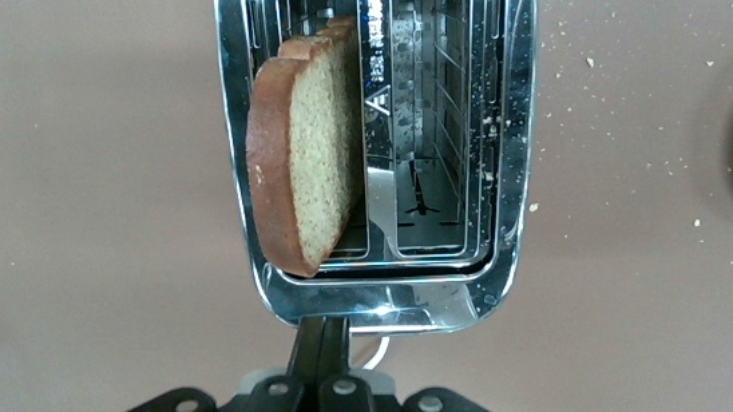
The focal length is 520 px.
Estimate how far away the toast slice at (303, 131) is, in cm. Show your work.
Actual size: about 10.9 cm
Edges: (301, 36), (308, 276)
Size in pixels = sqrt((308 - 301)^2 + (276 - 36)^2) = 240 px
Distance from the camera = focal length * actual size / size in pixels = 520 * 10.9 / 240 = 23.6 cm
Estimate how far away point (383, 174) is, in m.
0.26
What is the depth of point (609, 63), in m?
0.42
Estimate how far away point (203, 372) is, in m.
0.53
